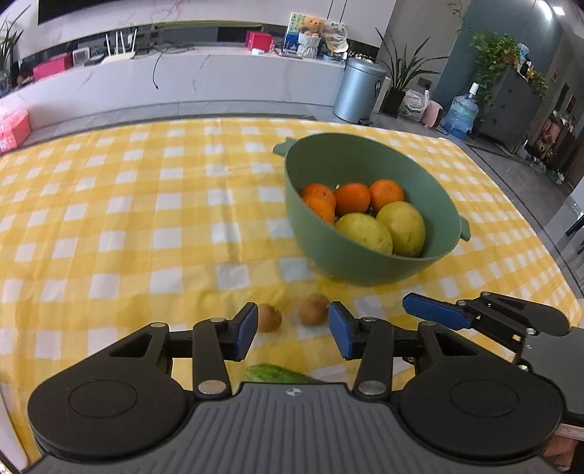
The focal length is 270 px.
Of the yellow checked tablecloth at pixel column 110, row 218 and the green vegetable at pixel column 273, row 373, the camera is farther from the yellow checked tablecloth.
The green bowl at pixel column 365, row 263 appears at a camera distance of 20.9 centimeters.
Along the camera's viewing axis, the point at column 252, row 100 is 147.7 centimeters out.
The Euclidean distance from the yellow checked tablecloth at pixel column 110, row 218 to the green bowl at pixel column 365, row 263 measures 26.9 centimeters.
In camera coordinates, the point at column 326, row 49 has a depth of 148.3 centimeters.
In camera coordinates, the point at column 198, row 94 has a depth of 133.3 centimeters.
Along the camera's viewing axis, the point at column 78, row 159 is 30.6 centimeters out.
Depth-wise, the point at column 450, row 183 exceeds the point at column 450, row 208 by 20.5 centimeters.
